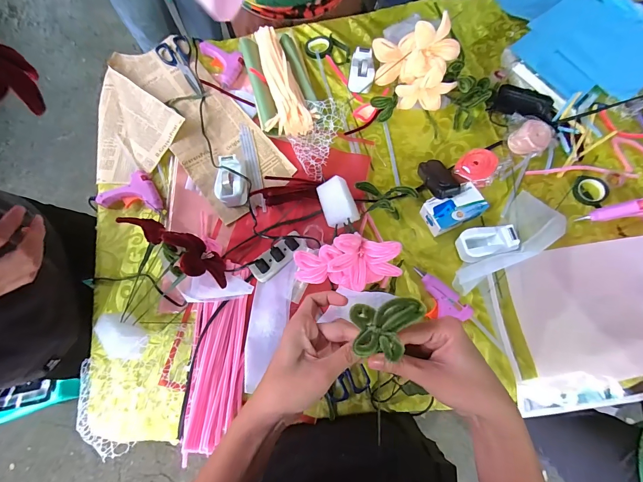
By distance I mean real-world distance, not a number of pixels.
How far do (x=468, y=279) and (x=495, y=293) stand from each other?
4.9 centimetres

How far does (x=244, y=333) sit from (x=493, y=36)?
87.5 centimetres

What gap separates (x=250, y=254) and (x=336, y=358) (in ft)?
1.255

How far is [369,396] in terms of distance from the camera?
0.540m

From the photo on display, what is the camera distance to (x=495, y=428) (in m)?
0.275

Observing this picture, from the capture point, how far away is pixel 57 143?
1591mm

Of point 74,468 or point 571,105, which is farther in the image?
point 74,468

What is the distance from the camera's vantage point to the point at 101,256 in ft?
2.083

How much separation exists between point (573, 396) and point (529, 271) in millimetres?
203

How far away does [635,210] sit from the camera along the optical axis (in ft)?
1.829

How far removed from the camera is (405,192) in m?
0.645

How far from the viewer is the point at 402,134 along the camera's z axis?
70.8cm

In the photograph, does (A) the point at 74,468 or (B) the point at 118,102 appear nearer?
(B) the point at 118,102

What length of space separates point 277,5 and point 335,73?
23.0cm

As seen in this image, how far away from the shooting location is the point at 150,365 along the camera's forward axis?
558 millimetres

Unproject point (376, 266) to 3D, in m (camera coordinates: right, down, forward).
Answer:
(0.089, 0.042, 0.515)

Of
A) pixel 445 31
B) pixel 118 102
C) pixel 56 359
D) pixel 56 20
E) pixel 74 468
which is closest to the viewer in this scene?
pixel 56 359

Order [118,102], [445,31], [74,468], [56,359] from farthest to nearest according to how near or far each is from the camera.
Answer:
1. [74,468]
2. [118,102]
3. [445,31]
4. [56,359]

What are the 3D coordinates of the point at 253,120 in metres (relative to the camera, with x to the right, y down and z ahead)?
(-0.150, -0.263, 0.705)

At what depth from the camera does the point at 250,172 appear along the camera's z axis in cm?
66.8

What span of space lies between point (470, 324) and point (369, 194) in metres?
0.307

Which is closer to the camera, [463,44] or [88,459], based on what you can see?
[463,44]

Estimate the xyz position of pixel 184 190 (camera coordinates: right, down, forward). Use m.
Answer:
(-0.282, -0.103, 0.660)
